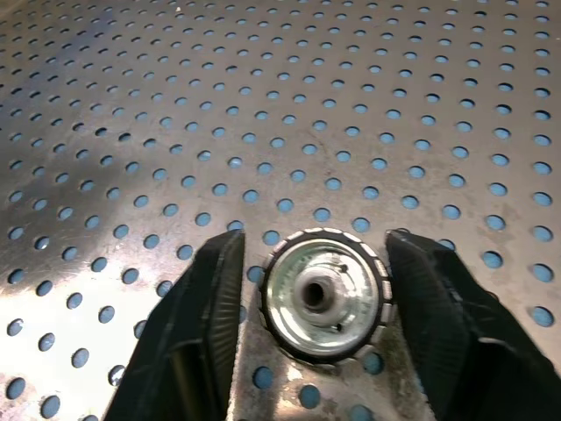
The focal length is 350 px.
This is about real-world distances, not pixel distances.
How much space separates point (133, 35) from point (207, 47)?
0.057m

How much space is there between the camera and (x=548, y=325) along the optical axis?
0.104 metres

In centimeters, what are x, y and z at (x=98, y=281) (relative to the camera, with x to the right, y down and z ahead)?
(-6.6, 2.6, 12.8)

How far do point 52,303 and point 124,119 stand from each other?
96 millimetres

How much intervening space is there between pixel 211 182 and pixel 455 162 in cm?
10.1

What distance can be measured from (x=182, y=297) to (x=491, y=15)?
0.218 m

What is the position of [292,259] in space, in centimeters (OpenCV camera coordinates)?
(0.5, 1.4, 10.4)

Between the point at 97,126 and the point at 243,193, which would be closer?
the point at 243,193

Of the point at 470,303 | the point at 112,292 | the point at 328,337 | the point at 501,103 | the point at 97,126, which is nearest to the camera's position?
the point at 470,303

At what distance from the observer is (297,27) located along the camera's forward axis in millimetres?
203

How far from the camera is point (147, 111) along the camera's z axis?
179 millimetres

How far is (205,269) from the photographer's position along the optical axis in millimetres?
81

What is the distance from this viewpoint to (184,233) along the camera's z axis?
0.136m

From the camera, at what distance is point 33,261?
136 mm

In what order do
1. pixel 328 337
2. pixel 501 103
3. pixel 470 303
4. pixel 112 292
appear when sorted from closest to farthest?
pixel 470 303
pixel 328 337
pixel 112 292
pixel 501 103

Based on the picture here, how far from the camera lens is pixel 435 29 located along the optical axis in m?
0.186

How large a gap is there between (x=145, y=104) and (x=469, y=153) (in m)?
0.157

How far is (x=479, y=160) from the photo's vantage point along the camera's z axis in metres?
0.139

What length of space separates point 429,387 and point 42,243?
0.148 metres

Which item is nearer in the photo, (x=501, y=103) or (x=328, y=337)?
(x=328, y=337)

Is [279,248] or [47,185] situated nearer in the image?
[279,248]

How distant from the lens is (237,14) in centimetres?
21.9

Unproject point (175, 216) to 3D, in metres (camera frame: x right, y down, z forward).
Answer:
(-0.041, 0.002, 0.140)
